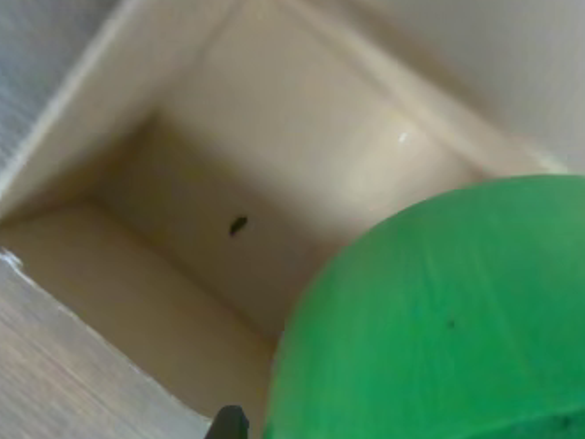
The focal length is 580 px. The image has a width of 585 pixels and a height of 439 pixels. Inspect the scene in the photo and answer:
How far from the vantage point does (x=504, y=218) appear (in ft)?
0.261

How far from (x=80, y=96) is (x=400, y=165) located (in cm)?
15.3

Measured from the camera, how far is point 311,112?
0.274 metres

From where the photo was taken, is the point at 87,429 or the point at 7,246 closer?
the point at 7,246

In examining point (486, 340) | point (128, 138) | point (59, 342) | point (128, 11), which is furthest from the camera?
point (59, 342)

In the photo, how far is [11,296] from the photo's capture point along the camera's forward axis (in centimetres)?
29.6

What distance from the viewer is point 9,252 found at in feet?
0.622

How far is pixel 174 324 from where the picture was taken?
23.4 cm

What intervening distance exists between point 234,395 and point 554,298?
0.566 feet

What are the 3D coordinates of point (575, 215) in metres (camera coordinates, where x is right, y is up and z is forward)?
(0.038, 0.001, 0.078)

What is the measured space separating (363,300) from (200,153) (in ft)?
0.694

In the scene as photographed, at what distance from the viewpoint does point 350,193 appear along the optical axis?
0.916ft

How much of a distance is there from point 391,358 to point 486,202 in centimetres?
3.2

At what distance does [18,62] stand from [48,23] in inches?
0.95

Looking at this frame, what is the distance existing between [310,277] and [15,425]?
0.183 metres

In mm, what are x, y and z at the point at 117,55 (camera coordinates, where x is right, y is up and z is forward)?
(-56, 53, 184)

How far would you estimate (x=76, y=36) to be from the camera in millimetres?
271

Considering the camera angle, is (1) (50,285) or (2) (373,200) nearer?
(1) (50,285)

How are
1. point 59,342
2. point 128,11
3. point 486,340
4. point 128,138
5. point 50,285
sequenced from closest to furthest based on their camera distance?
point 486,340, point 128,11, point 50,285, point 128,138, point 59,342

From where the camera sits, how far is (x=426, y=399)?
0.191 feet

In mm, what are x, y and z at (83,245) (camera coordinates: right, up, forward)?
(-86, -11, 235)

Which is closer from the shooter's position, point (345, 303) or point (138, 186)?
point (345, 303)

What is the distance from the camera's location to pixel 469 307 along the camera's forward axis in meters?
0.066
